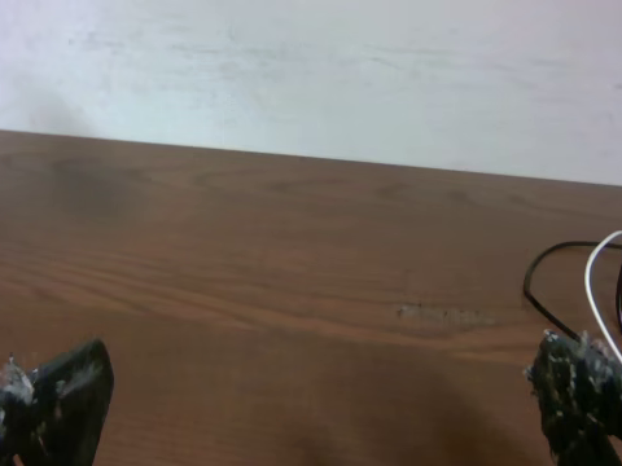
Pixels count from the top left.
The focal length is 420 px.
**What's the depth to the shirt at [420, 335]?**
not in the image

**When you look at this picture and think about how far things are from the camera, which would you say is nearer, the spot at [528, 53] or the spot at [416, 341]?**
the spot at [416, 341]

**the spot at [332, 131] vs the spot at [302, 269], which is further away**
the spot at [332, 131]

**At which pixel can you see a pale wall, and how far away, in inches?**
[318, 65], 21.9 inches

